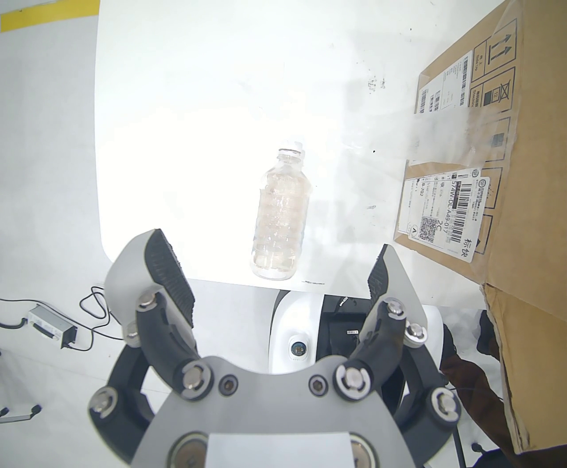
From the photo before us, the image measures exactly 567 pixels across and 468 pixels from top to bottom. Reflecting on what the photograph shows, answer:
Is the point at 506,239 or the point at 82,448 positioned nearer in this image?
the point at 506,239

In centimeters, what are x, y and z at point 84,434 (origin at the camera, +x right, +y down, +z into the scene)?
(-134.5, 139.4, 129.4)

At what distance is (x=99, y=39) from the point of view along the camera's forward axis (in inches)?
11.04

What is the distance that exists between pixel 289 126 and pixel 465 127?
0.20 metres

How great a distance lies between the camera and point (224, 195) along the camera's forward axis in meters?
0.32

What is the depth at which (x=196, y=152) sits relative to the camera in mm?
309

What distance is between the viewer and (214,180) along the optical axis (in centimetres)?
31.7

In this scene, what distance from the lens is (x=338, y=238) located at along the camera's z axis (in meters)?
0.33

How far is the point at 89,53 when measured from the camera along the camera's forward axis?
84.7 cm

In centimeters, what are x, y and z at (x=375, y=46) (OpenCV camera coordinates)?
(13.4, -25.4, 26.7)

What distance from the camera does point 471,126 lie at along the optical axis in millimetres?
177

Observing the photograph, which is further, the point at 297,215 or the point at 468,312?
the point at 468,312

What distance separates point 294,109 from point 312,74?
5.1 centimetres

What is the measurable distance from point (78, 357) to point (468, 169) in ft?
6.02

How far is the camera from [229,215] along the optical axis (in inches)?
12.84

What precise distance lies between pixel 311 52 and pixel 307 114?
8.0 cm

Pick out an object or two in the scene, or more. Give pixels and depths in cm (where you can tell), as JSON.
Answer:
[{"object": "clear plastic bottle", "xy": [282, 216]}, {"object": "white table", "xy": [186, 111], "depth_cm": 29.7}]

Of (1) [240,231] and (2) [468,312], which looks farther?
(2) [468,312]
